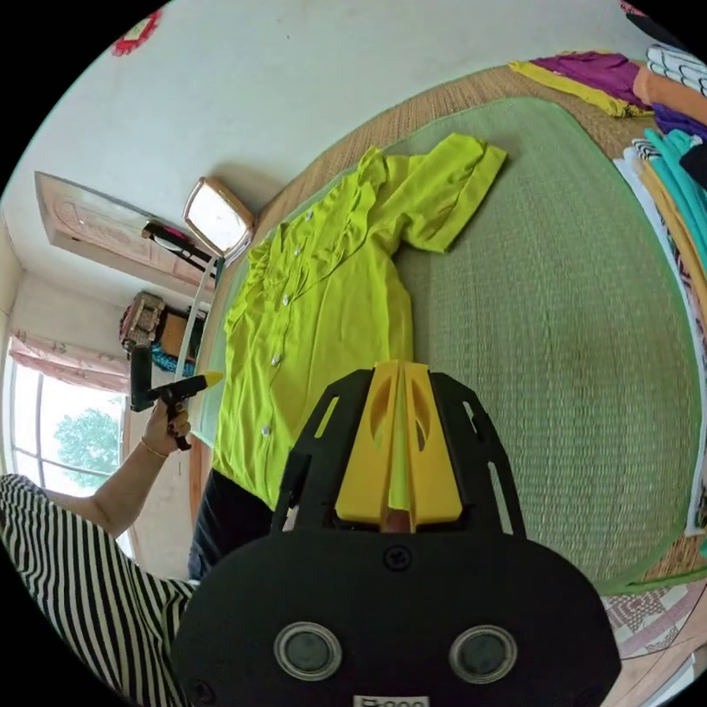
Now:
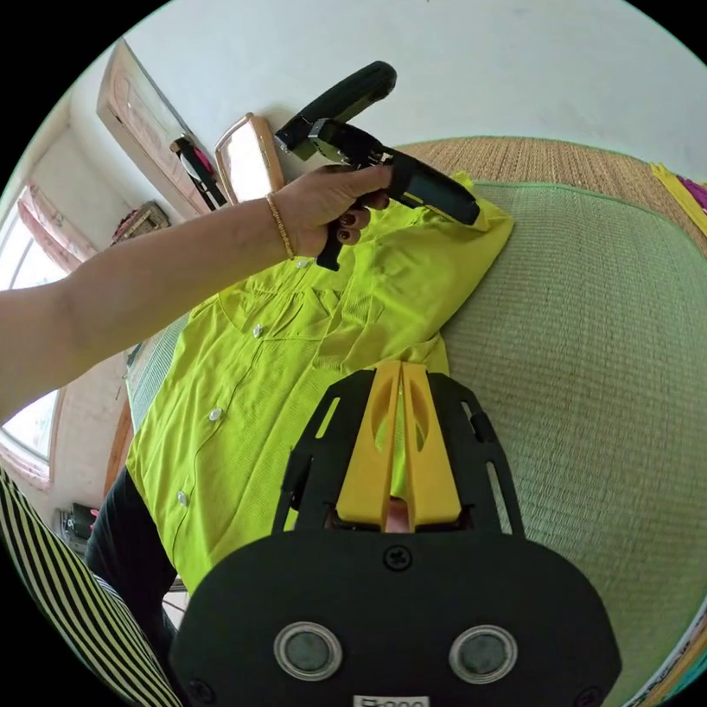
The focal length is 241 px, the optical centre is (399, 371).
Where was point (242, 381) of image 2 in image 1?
[287, 330]
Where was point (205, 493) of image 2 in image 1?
[282, 405]
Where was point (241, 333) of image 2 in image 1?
[274, 311]
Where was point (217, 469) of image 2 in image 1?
[287, 385]
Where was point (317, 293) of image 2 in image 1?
[315, 256]
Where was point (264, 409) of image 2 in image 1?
[307, 329]
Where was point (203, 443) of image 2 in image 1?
[272, 380]
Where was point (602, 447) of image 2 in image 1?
[492, 227]
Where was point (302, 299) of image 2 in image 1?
[308, 266]
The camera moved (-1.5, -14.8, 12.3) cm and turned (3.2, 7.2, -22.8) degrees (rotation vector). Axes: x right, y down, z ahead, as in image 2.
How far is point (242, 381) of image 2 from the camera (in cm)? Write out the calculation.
Same point in image 1: (287, 330)
Lens distortion: too large to triangulate
Depth ≈ 26.6 cm
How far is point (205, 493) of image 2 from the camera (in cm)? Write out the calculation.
Same point in image 1: (282, 405)
Lens distortion: too large to triangulate
Depth ≈ 19.9 cm
